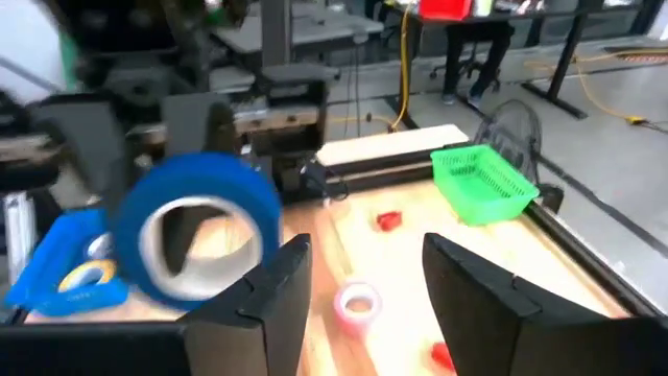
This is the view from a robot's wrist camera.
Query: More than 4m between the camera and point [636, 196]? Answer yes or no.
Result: No.
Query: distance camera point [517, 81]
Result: Roughly 3.28m.
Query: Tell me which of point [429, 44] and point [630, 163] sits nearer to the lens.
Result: Point [630, 163].
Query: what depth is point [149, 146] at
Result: Roughly 0.17m.
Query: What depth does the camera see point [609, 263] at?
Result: Roughly 0.46m.
